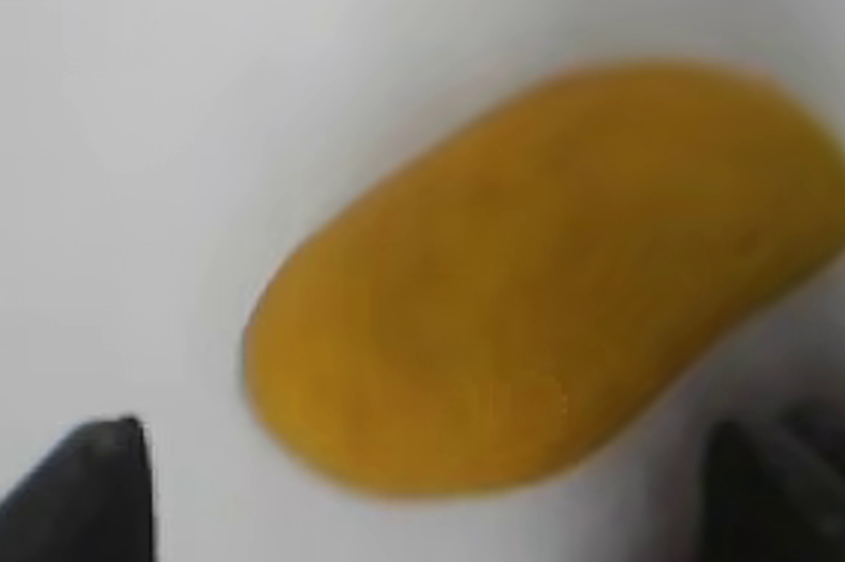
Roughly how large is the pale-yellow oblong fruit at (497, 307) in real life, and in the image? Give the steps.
Actual span ~ 11.2 cm
Opposite edges: (306, 461), (772, 88)
Span in the image = sqrt((772 - 306)**2 + (461 - 88)**2) = 597 px
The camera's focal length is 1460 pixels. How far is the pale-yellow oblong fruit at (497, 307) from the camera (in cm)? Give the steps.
Depth = focal length * actual span / span in the image = 1460 * 11.2 / 597 = 27.4 cm
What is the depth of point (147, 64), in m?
0.326
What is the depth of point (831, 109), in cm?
30.5
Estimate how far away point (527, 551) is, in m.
0.331
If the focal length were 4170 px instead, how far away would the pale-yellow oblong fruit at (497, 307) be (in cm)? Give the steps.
Depth = focal length * actual span / span in the image = 4170 * 11.2 / 597 = 78.2 cm
